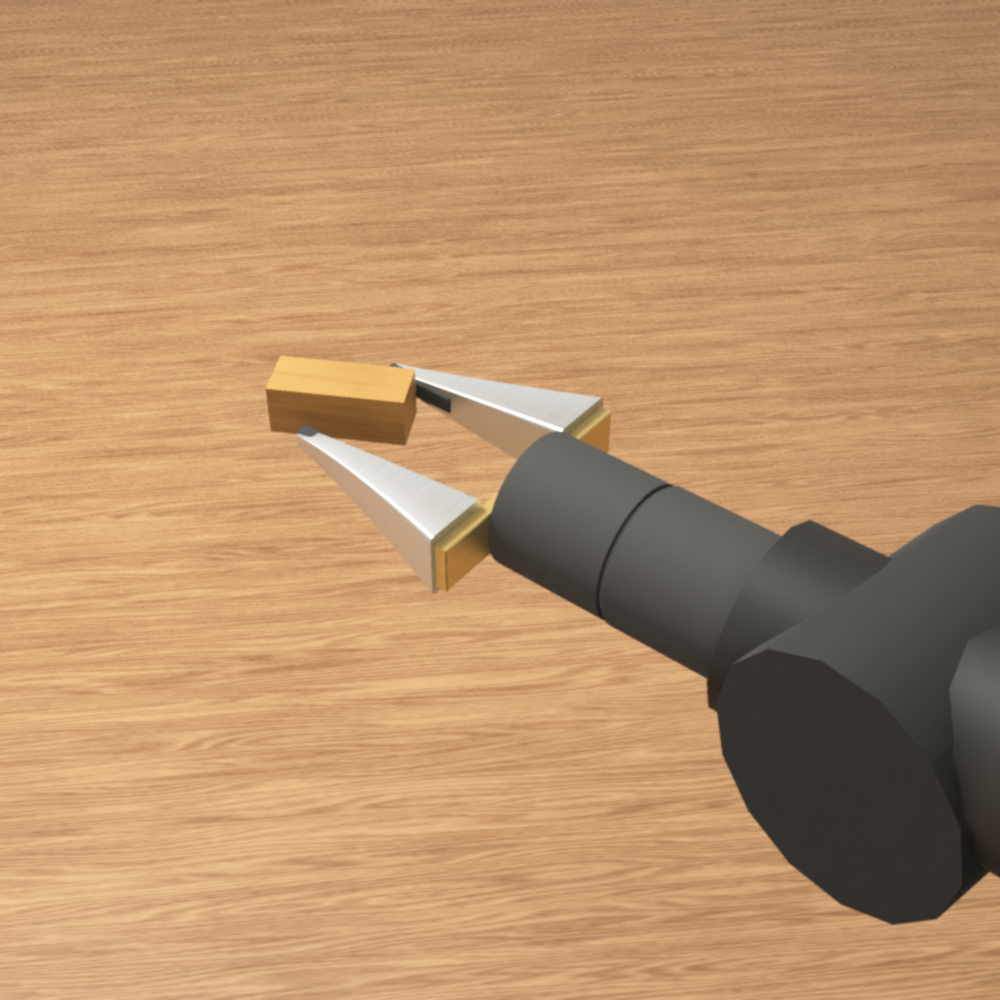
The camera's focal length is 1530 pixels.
- Checking: how far is the block at 342,399 from my camera right now, in m?
- 0.7 meters
- How much extra distance from the camera does the spot at pixel 392,183 have compared with the spot at pixel 255,456, in m?
- 0.7 meters
- How far away from the viewer does the spot at pixel 599,388 sit, in m?
- 2.3 meters
- What depth does the camera see the spot at pixel 857,649 at, in m?
- 0.5 meters
- In terms of distance to the camera, which is greater: the spot at pixel 538,125 or the spot at pixel 958,772?
- the spot at pixel 538,125
- Can you tell if the spot at pixel 888,849 is more than 1 meter away from the camera?
- no
